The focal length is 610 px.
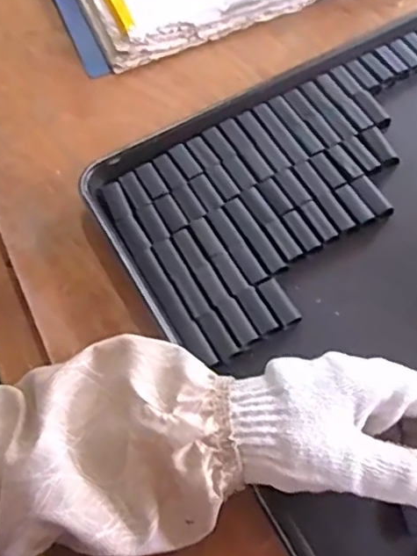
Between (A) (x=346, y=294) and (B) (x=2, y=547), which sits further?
(A) (x=346, y=294)

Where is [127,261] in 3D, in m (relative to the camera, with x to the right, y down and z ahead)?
(-0.056, -0.012, 0.416)

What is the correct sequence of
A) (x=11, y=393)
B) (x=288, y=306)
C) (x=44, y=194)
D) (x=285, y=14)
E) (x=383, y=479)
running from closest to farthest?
(x=383, y=479)
(x=11, y=393)
(x=288, y=306)
(x=44, y=194)
(x=285, y=14)

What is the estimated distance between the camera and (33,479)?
30.8cm

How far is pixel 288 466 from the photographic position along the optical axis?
30.6 cm

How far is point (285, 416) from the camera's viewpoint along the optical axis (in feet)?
1.015

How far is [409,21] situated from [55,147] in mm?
324

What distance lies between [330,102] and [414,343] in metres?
0.199

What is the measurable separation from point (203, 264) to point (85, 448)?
0.496ft

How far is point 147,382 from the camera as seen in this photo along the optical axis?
1.074ft

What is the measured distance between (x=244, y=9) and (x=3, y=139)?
243 millimetres

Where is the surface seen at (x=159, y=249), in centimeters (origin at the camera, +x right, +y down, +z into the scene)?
(-3.5, -2.0, 42.6)

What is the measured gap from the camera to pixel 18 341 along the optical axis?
17.03 inches

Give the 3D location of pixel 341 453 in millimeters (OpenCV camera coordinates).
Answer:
(63, 84, 305)

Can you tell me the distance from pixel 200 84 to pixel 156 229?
0.157 m

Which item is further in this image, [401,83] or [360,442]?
[401,83]

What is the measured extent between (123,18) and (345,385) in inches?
14.54

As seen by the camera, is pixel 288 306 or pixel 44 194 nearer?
pixel 288 306

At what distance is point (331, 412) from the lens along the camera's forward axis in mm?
311

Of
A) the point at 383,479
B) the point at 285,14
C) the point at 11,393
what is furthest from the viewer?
the point at 285,14

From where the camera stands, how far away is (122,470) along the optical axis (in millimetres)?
329

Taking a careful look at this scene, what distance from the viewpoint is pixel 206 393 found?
1.053ft

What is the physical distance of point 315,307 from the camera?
1.390ft
